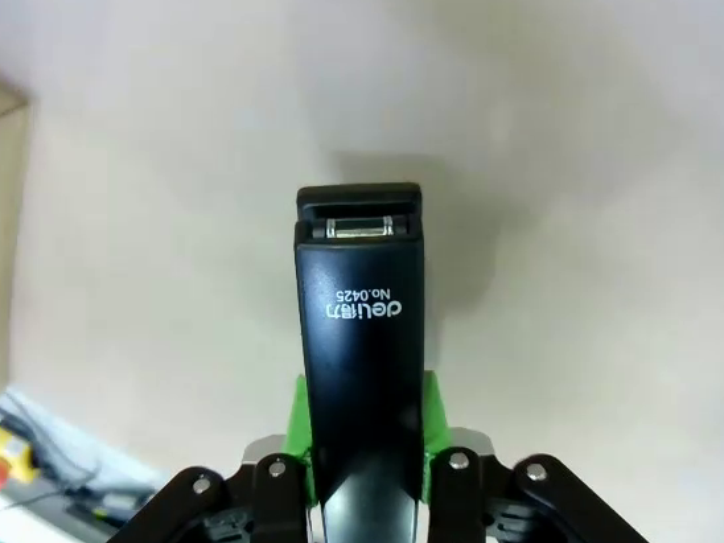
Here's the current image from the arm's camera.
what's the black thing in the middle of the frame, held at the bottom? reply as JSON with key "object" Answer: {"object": "stapler"}
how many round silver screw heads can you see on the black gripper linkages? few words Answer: four screw heads
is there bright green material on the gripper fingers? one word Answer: Yes
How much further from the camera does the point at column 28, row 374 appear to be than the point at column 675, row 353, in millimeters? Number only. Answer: 84
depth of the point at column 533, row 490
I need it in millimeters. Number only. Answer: 97
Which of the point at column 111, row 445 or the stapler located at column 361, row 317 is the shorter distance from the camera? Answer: stapler located at column 361, row 317
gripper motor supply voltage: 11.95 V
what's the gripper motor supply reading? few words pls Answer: 11.95 V
